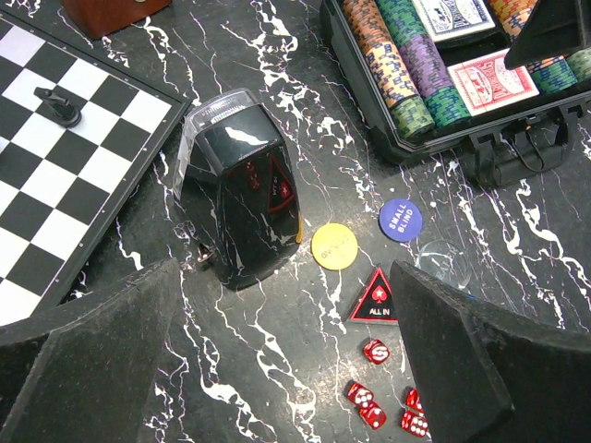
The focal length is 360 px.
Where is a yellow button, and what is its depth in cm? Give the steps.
Position in the image: (334, 245)
Edge pixels: (317, 229), (351, 263)
Apparent size = √((351 − 317)² + (263 − 229)²) = 48 px
Actual size ≈ 4.9 cm
Distance = focal length × actual size / apparent size = 360 × 4.9 / 48 = 36.8 cm
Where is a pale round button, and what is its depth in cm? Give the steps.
Position in the image: (443, 263)
Edge pixels: (421, 248), (470, 273)
Apparent size = √((470 − 421)² + (273 − 248)²) = 55 px
Actual size ≈ 5.9 cm
Distance = focal length × actual size / apparent size = 360 × 5.9 / 55 = 38.6 cm
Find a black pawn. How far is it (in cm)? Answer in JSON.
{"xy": [58, 102], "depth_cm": 31.6}
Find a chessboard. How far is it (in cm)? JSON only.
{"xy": [55, 157], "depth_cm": 33.7}
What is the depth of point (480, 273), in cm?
38.7
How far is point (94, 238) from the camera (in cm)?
32.6
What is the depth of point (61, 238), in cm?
32.1
